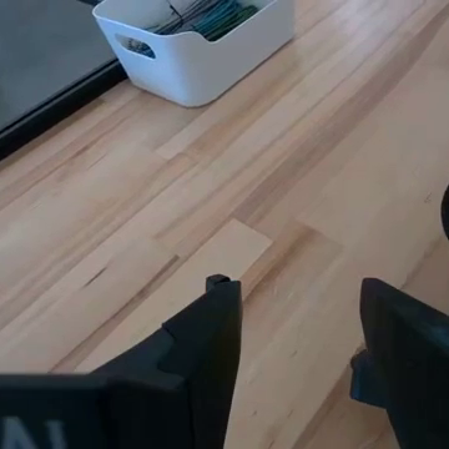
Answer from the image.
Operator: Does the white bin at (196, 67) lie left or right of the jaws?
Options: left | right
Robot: left
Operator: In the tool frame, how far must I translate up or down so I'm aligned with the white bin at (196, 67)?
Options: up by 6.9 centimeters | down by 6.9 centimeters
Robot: up by 6.9 centimeters
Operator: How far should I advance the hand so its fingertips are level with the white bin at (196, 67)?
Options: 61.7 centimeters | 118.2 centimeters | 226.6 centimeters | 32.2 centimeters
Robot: 32.2 centimeters
